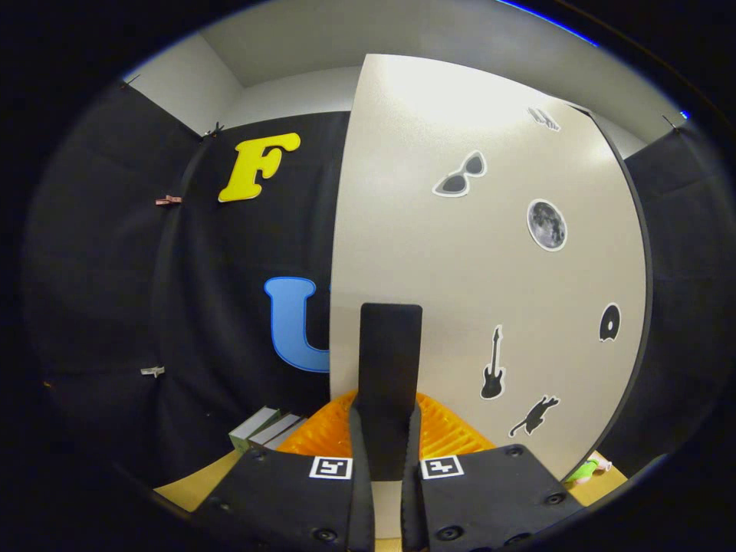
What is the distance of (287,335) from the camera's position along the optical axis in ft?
2.256

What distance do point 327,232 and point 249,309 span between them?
1.206ft

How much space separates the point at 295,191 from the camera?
0.738 metres

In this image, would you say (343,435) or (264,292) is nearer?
(343,435)

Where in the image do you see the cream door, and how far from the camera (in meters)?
(488,291), 0.175 meters

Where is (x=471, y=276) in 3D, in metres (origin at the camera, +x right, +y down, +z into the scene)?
(0.079, 0.000, 0.176)

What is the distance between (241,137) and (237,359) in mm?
1011

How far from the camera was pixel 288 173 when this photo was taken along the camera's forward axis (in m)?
0.750

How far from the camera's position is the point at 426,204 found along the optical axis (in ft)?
0.592

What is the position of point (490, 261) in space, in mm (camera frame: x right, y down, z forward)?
(97, -14, 177)

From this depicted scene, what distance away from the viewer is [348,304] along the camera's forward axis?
0.571ft

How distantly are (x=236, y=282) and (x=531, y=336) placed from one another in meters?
0.793

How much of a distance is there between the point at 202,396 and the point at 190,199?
0.881 metres

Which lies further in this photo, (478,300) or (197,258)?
(197,258)

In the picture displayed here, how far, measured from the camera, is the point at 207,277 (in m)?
0.728

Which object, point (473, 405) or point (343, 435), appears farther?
point (473, 405)

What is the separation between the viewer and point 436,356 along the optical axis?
168 mm

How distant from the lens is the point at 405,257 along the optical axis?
17.6 cm
